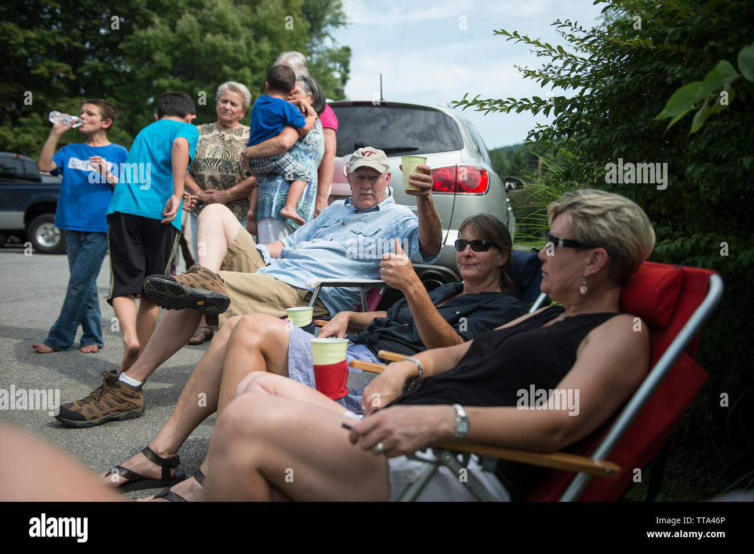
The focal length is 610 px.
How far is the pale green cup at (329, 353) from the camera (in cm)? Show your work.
Edges: (311, 351), (346, 351)
Real size ~ 13.1 cm
Size in pixels = 346 - 311 = 35 px
Distance = focal length * real size / size in pixels = 610 * 13.1 / 35 = 228.3 cm
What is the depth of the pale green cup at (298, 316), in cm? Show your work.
Edges: (286, 316), (312, 316)
Real size ~ 12.2 cm
Size in pixels = 312 - 286 = 26 px
Distance = focal length * real size / size in pixels = 610 * 12.2 / 26 = 286.2 cm
